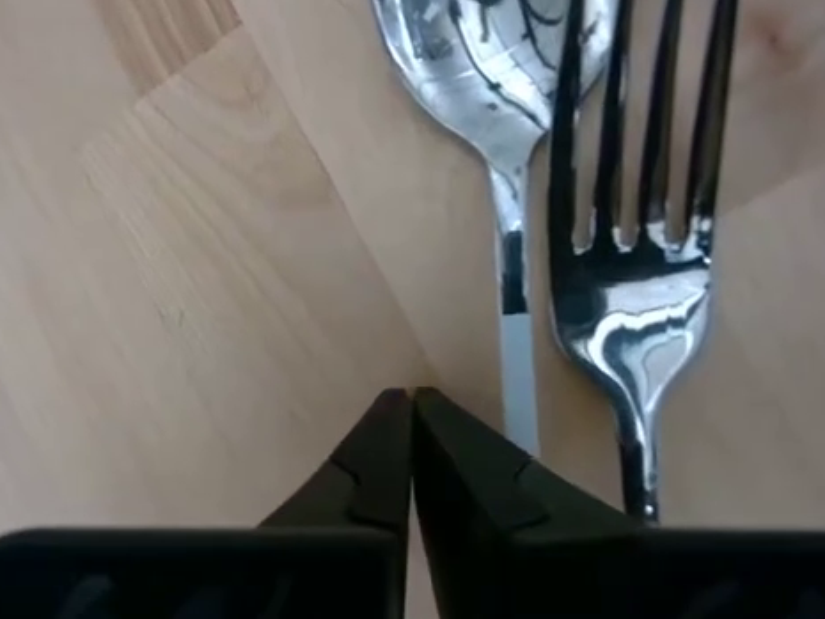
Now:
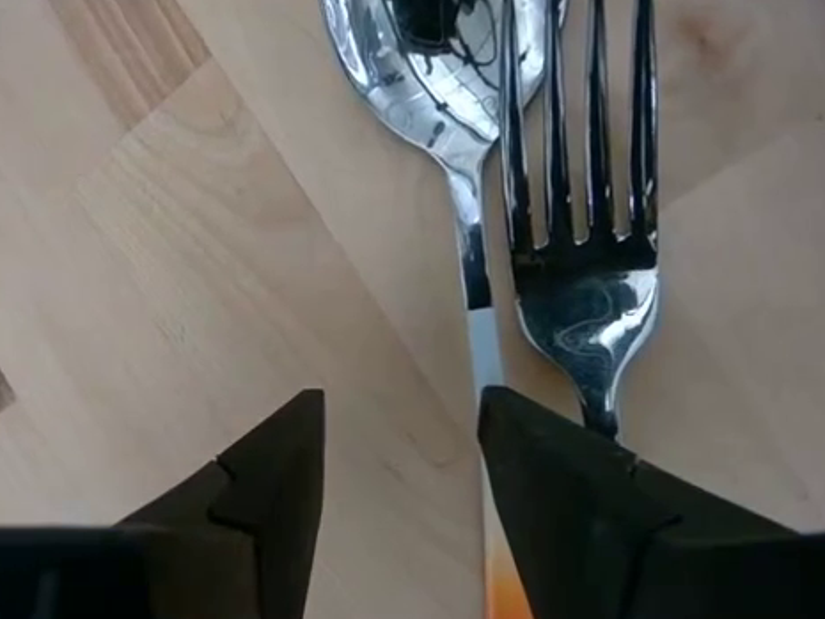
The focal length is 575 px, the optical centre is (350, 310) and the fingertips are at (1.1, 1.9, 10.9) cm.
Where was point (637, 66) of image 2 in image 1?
[711, 54]
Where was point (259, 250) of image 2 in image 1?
[274, 234]
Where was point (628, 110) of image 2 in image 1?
[693, 105]
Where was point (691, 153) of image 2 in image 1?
[754, 160]
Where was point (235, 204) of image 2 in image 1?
[251, 183]
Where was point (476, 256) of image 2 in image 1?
[514, 257]
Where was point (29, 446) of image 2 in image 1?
[2, 427]
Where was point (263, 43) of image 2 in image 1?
[298, 15]
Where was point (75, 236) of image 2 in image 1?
[76, 205]
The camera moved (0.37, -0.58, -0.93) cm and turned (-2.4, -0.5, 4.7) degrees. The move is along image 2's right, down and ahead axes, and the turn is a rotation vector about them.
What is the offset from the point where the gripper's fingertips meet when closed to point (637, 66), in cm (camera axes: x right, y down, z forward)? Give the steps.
In image 1: (711, 54)
Lens distortion: small
With the camera's turn undone = (711, 54) rotated by (2.4, 0.5, -4.7) degrees = (702, -7)
Parallax in y = -7 − 66 = -73 px
Pixels from centre = -7 − 310 = -317 px
Depth = (focal length × move down − pixels from centre × move ahead) ÷ parallax = (575 × (-0.58) − (-317) × (-0.93)) ÷ (-73) = (-333.5 − 294.81) ÷ (-73) = -628.31 ÷ (-73) = 8.6 cm
Right of the camera = (x − centre x) × depth ÷ focal length = (637 − 350) × 8.6 ÷ 575 = 4.3 cm
Down from the camera = (y − centre y) × depth ÷ focal length = (66 − 310) × 8.6 ÷ 575 = -3.6 cm
Offset = (right, down, depth) − fingertips = (4.3, -3.6, 8.6) − (1.1, 1.9, 10.9) = (3.2, -5.5, -2.3) cm
Would the fingertips close on that exact spot? no
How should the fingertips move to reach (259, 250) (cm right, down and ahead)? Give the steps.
In image 1: (274, 234)
Lens distortion: small
With the camera's turn undone = (274, 234) rotated by (2.4, 0.5, -4.7) degrees = (272, 216)
Parallax in y = 216 − 250 = -34 px
Pixels from centre = 216 − 310 = -94 px
Depth = (focal length × move down − pixels from centre × move ahead) ÷ parallax = (575 × (-0.58) − (-94) × (-0.93)) ÷ (-34) = (-333.5 − 87.42) ÷ (-34) = -420.92 ÷ (-34) = 12.4 cm
Right of the camera = (x − centre x) × depth ÷ focal length = (259 − 350) × 12.4 ÷ 575 = -2.0 cm
Down from the camera = (y − centre y) × depth ÷ focal length = (250 − 310) × 12.4 ÷ 575 = -1.3 cm
Offset = (right, down, depth) − fingertips = (-2.0, -1.3, 12.4) − (1.1, 1.9, 10.9) = (-3.1, -3.2, 1.5) cm
Would the fingertips close on that exact spot? no
